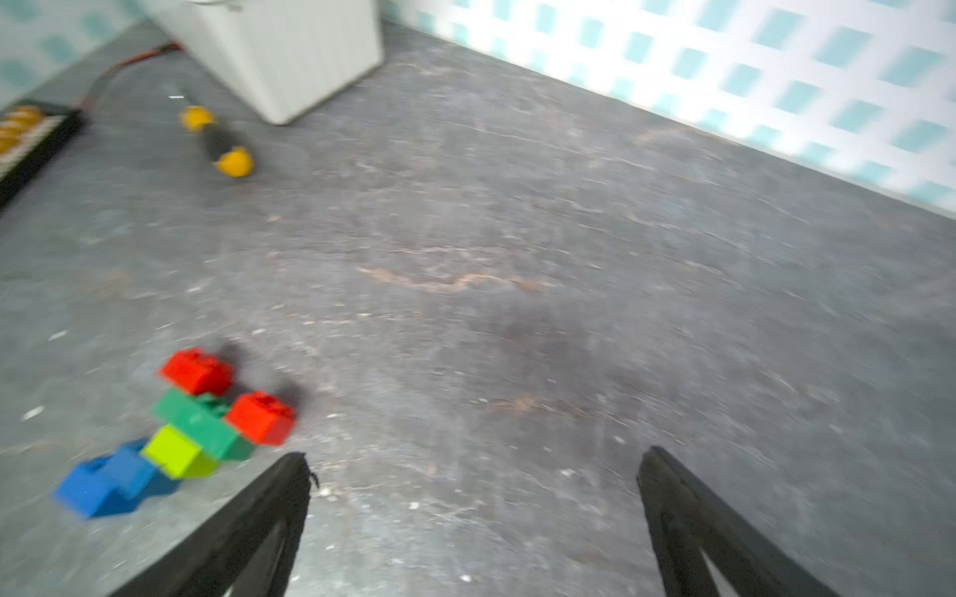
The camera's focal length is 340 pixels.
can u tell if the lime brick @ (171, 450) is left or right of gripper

left

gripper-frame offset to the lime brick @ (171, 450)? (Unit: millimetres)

199 mm to the left / 100 mm down / 89 mm forward

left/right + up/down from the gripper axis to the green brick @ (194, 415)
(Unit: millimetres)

191 mm to the left / 87 mm down

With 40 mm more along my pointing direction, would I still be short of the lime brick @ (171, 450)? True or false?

true

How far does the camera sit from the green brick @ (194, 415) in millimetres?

230 mm

